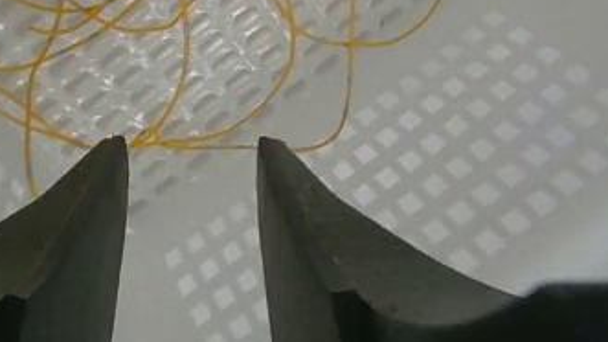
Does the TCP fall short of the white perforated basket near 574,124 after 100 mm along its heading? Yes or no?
no

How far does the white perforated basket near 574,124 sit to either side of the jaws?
right by 12 cm

